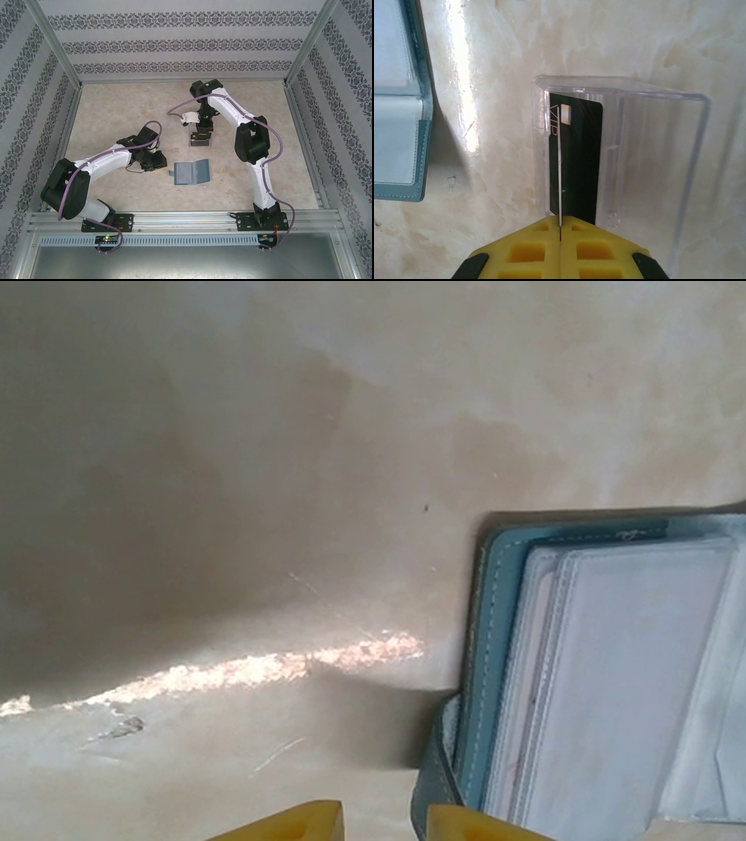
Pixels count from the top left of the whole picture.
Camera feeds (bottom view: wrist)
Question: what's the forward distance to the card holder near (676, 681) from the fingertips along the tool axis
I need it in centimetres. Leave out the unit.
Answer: 7.9

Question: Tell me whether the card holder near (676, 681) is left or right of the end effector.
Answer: right

